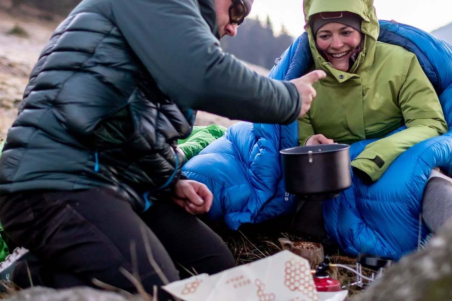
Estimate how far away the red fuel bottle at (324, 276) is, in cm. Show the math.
Edges: (326, 260), (326, 291)
Physical size ≈ 15.1 cm
Apparent size = 291 − 260 = 31 px
Focal length ≈ 510 px
Distance from the camera = focal length × physical size ÷ apparent size = 510 × 15.1 ÷ 31 = 248.4 cm
